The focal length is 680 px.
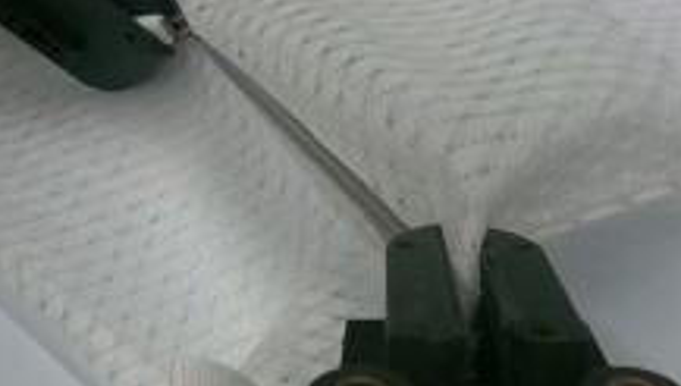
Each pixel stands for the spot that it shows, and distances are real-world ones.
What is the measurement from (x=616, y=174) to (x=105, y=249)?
0.119 m

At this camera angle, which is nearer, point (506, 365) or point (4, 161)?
point (506, 365)

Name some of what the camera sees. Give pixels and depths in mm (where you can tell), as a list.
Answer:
- mesh bag (553, 29)
- zipper (287, 127): 170 mm

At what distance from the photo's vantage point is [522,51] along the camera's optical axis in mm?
151

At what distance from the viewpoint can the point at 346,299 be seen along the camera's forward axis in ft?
0.458

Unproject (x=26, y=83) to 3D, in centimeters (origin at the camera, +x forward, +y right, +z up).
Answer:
(19.5, -8.4, 2.9)

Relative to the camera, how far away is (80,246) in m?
0.170

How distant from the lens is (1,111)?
191mm

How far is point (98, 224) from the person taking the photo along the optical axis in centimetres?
17.3

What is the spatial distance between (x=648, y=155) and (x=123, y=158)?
127 millimetres

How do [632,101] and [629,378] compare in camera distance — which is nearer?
[629,378]

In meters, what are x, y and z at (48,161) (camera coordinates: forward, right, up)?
(0.182, -0.074, 0.008)

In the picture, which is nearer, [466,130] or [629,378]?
[629,378]

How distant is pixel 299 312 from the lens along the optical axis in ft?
0.471

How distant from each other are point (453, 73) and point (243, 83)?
0.186ft

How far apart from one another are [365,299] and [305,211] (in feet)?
0.107

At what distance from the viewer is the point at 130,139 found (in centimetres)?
18.4

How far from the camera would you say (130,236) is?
0.558 feet
